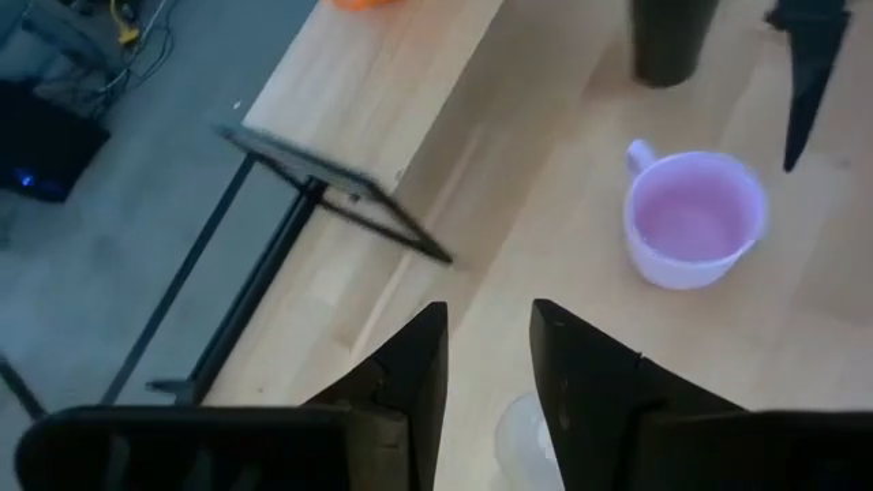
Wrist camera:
Considering only the image's vertical axis, the way the black cup lies from the mug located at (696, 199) is up.
In the image, the sideways direction toward the black cup for the gripper is right.
Best lateral move for the gripper to line up with the mug: right.
